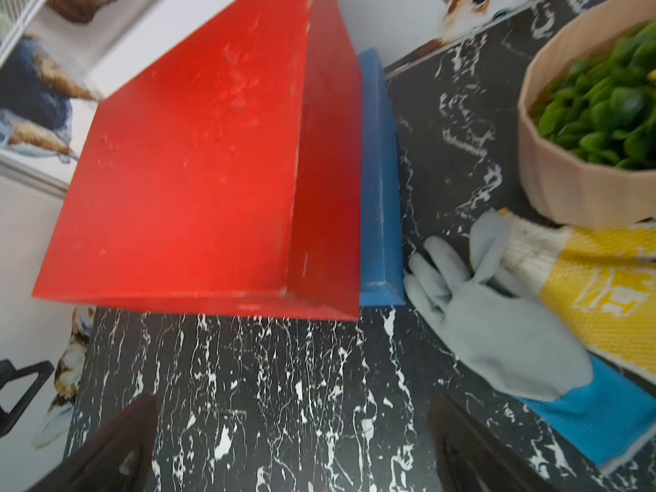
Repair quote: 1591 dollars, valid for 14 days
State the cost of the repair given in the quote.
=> 1591 dollars
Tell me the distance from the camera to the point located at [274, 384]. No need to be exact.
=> 37 cm
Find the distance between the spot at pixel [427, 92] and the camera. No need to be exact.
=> 41 cm
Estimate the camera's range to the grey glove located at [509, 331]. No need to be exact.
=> 26 cm
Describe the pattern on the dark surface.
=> It is black with irregular white veins and specks, like marble.
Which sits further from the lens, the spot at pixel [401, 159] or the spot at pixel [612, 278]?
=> the spot at pixel [401, 159]
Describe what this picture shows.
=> A large red box-like object, a blue item behind it, a glove, a yellow item with white print and a potted green plant are on a dark marbled surface.
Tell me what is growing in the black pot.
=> The pot is pale pinkish-beige, not black; it holds a green plant.
